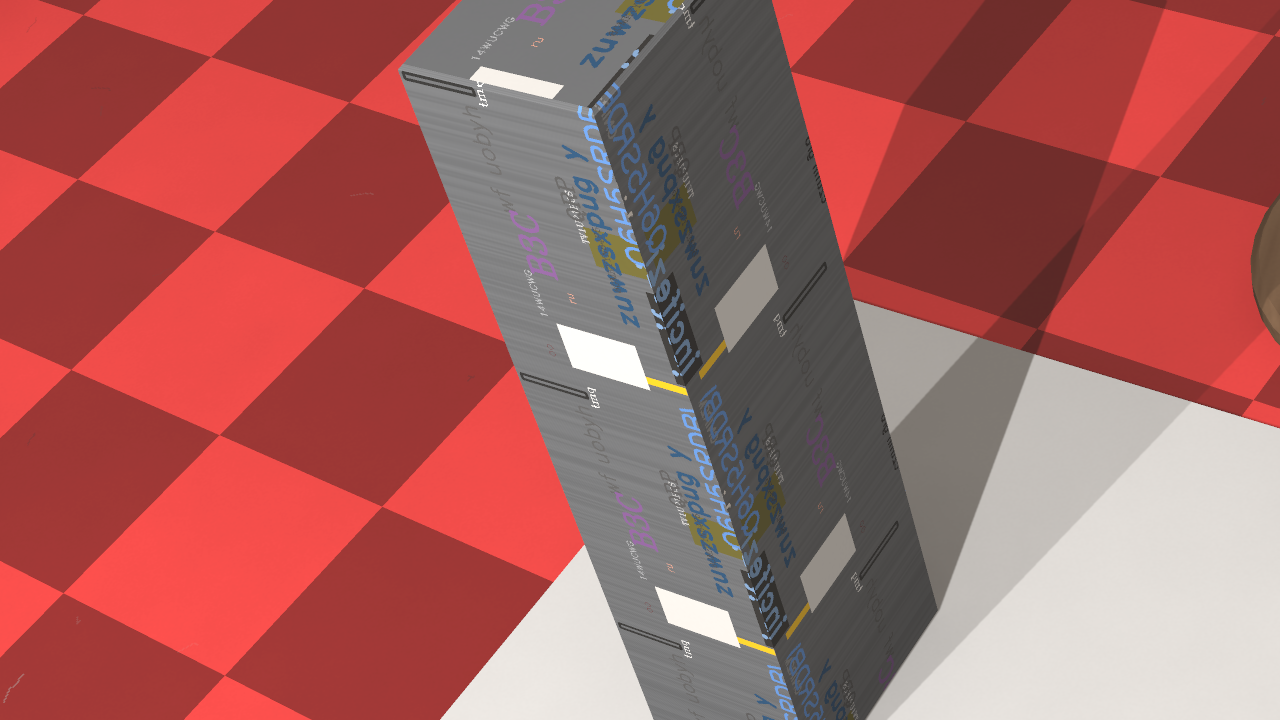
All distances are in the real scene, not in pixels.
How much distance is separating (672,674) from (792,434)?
0.069 metres

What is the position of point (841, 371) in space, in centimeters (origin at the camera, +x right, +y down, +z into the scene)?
(3.7, 0.2, 52.4)

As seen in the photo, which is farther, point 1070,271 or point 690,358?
point 1070,271

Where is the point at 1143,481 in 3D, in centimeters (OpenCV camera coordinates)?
(10.5, 2.5, 59.3)

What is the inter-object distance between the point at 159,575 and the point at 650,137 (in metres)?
0.239

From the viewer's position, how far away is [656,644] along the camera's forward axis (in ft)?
1.814

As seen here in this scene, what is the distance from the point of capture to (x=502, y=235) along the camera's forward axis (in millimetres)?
479

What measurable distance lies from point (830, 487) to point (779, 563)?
1.9cm

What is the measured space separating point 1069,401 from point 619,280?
176 millimetres

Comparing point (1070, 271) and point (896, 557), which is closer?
point (896, 557)

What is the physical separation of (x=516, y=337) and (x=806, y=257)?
53mm

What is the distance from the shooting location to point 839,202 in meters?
0.680

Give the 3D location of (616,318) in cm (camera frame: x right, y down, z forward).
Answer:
(-0.4, -0.7, 47.7)

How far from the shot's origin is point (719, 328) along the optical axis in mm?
485

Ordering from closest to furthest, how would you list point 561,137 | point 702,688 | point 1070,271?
1. point 561,137
2. point 702,688
3. point 1070,271

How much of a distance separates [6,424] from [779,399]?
0.263 m

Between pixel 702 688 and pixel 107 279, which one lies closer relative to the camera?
pixel 702 688

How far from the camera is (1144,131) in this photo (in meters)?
0.671

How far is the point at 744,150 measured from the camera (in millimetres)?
478

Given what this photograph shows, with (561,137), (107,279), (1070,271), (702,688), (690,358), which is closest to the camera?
(561,137)

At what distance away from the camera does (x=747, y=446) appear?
0.502 m

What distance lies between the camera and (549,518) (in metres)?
0.629

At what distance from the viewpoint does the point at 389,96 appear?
29.73 inches
